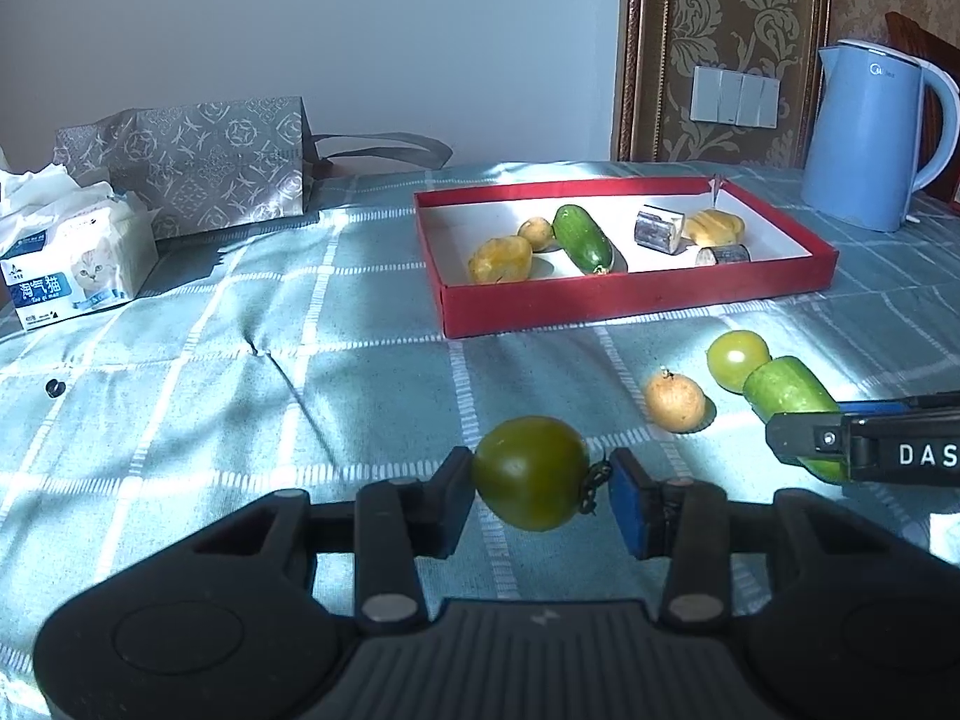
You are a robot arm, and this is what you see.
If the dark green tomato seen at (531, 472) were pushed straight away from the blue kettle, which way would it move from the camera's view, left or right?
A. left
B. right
A.
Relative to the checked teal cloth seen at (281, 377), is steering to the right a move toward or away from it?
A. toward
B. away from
B.
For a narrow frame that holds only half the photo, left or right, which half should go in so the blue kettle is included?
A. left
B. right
B.
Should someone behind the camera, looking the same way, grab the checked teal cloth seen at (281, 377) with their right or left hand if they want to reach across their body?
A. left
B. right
B.
